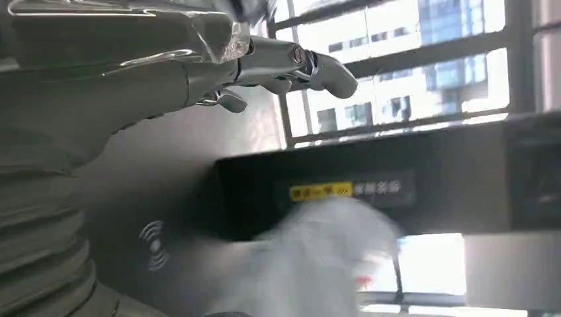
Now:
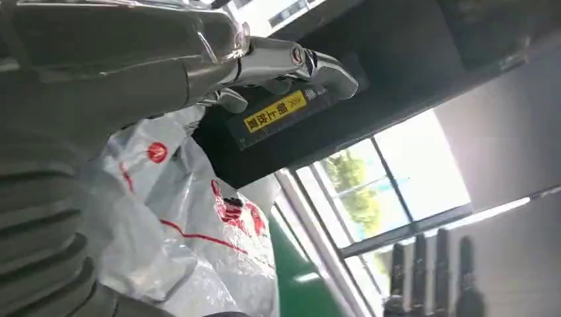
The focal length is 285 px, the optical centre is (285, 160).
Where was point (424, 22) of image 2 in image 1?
[485, 170]
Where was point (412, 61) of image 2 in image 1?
[462, 198]
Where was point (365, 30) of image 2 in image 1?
[428, 155]
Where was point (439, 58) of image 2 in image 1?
[488, 206]
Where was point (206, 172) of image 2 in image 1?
hidden
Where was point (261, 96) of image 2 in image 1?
[313, 174]
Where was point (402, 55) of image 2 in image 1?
[454, 190]
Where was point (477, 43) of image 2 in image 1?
[528, 206]
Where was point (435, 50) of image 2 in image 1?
[487, 197]
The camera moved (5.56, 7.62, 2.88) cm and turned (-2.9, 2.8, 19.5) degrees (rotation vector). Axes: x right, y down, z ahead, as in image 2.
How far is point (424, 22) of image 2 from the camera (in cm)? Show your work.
In image 1: (485, 170)
Lens distortion: small
Without the rotation = (485, 170) rotated by (2.9, -2.8, -19.5) degrees = (456, 93)
Parallax in y = 93 - 22 = 71 px
Pixels from centre = 93 - 160 = -67 px
Depth = (focal length * move down - pixels from centre * move ahead) / parallax = (285 * 7.62 - (-67) * 2.88) / 71 = (2171.7 - (-192.96)) / 71 = 2364.66 / 71 = 33.3 cm
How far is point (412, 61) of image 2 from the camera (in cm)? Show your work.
In image 1: (462, 198)
Lens distortion: small
Without the rotation = (462, 198) rotated by (2.9, -2.8, -19.5) degrees = (443, 126)
Parallax in y = 126 - 61 = 65 px
Pixels from centre = 126 - 160 = -34 px
Depth = (focal length * move down - pixels from centre * move ahead) / parallax = (285 * 7.62 - (-34) * 2.88) / 65 = (2171.7 - (-97.92)) / 65 = 2269.62 / 65 = 34.9 cm
